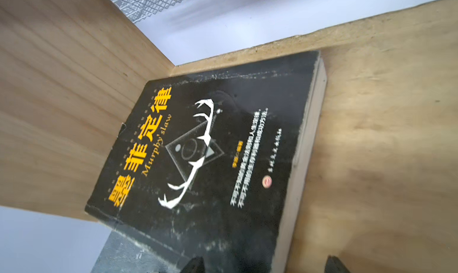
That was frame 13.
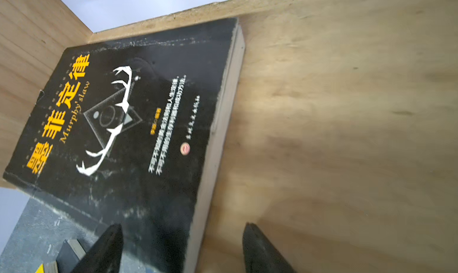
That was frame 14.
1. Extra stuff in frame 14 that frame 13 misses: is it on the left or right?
right
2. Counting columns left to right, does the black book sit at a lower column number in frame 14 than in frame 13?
yes
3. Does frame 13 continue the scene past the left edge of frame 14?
yes
